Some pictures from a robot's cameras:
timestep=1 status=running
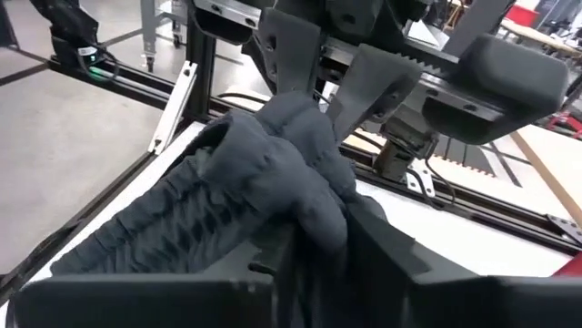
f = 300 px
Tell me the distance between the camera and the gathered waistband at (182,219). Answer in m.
0.096 meters.
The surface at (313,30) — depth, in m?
0.132 meters.
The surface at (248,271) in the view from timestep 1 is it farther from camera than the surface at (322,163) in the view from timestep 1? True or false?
False.
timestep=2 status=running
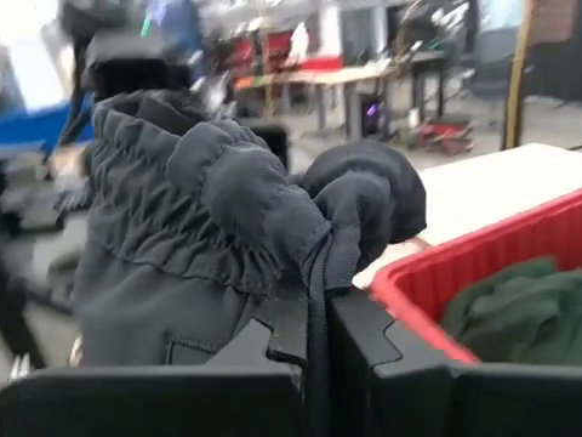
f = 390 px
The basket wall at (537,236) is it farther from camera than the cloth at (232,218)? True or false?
True.
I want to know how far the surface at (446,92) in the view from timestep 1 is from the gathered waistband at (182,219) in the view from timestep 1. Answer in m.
0.133 meters.
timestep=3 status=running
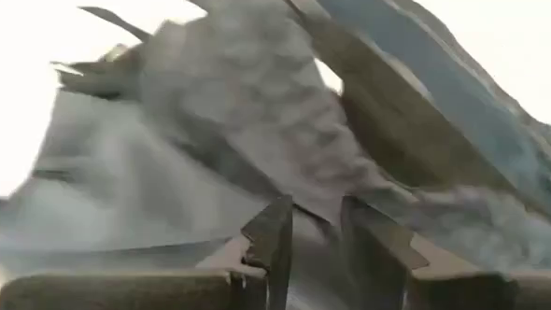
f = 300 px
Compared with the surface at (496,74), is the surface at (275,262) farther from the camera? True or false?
False.
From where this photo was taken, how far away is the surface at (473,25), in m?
0.218 meters.
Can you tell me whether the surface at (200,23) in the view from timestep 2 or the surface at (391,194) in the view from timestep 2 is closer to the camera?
The surface at (391,194) in the view from timestep 2.
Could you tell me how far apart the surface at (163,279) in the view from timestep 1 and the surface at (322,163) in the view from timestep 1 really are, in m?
0.078 meters.
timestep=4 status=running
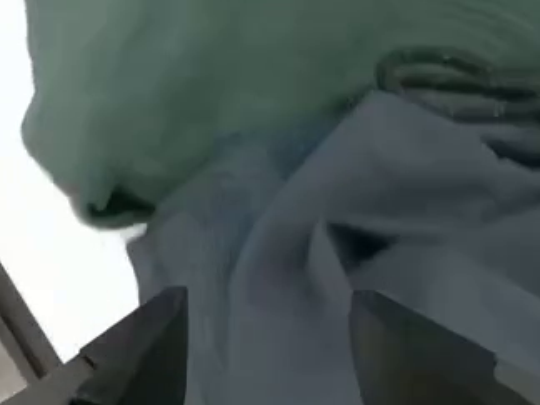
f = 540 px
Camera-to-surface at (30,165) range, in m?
0.267 meters.
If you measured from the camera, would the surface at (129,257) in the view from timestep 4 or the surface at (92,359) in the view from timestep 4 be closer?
The surface at (92,359) in the view from timestep 4.
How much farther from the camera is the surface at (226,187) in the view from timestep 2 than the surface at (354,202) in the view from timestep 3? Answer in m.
0.023 meters.
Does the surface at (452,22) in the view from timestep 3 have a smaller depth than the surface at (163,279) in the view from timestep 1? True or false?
False.
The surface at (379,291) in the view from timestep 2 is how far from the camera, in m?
0.466 meters.
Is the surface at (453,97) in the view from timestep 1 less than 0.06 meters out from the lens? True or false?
False.
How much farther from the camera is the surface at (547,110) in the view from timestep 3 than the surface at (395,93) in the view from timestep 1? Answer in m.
0.070 meters.
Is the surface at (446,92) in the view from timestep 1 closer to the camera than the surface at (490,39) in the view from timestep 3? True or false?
True.
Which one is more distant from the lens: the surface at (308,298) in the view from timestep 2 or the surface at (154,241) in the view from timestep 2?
The surface at (154,241) in the view from timestep 2.
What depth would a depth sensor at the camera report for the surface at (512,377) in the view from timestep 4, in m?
0.071 meters.
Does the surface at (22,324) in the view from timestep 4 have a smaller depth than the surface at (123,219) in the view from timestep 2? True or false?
False.
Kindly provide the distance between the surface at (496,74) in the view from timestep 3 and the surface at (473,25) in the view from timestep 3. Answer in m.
0.040 meters.
